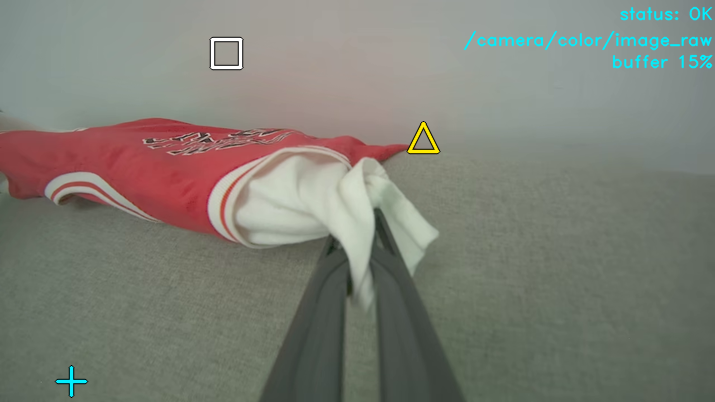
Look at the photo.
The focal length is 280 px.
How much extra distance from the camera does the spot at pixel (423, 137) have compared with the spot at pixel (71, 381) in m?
0.261m.
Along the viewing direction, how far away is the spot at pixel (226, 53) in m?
0.347m.
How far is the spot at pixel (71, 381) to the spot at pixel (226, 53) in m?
0.355m.
